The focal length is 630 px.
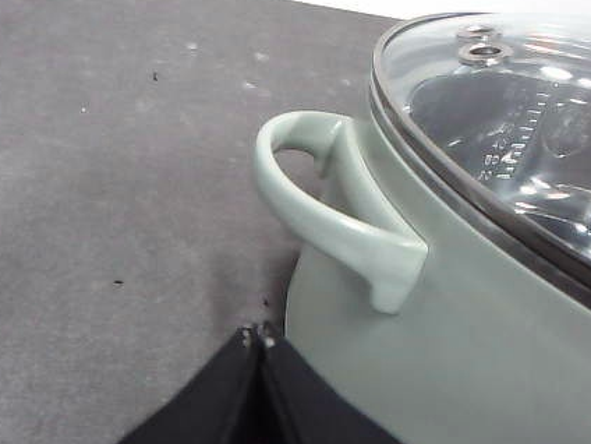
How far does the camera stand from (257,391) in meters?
0.111

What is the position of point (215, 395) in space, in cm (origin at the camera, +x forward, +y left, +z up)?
(9.7, 1.2, -2.7)

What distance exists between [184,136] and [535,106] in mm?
231

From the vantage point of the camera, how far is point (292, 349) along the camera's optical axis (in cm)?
11.7

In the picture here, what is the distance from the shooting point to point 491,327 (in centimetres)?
16.0

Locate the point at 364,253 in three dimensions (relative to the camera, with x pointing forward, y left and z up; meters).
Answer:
(0.171, -0.018, -0.008)

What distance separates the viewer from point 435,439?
0.603 feet

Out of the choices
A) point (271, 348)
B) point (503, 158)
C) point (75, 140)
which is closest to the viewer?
point (271, 348)

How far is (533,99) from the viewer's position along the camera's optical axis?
0.296 m

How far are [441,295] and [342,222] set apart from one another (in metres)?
0.032

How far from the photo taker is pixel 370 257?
171mm

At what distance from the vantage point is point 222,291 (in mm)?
316

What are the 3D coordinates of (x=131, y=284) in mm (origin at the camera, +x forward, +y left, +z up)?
(306, 80, -30)

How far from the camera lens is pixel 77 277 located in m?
0.300

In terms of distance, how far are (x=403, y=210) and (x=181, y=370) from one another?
139 mm

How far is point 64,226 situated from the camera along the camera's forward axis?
327 millimetres

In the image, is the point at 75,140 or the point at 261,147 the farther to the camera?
the point at 75,140

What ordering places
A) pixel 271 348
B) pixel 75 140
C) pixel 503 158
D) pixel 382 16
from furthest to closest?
pixel 382 16, pixel 75 140, pixel 503 158, pixel 271 348

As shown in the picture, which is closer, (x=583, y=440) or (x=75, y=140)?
(x=583, y=440)

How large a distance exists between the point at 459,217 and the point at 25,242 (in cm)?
23.2

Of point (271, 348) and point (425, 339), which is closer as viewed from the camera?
point (271, 348)

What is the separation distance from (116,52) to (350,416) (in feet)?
1.597

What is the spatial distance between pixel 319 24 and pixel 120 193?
417 mm
